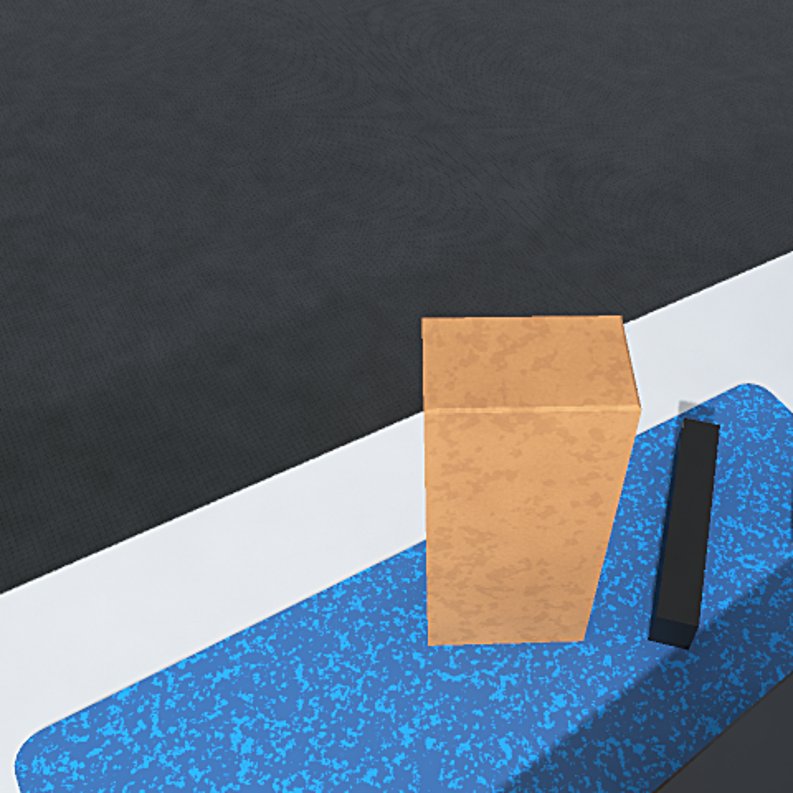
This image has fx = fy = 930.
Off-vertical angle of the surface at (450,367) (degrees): 90
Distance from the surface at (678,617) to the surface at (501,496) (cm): 8.4
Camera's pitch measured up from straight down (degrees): 41
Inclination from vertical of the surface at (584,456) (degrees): 0
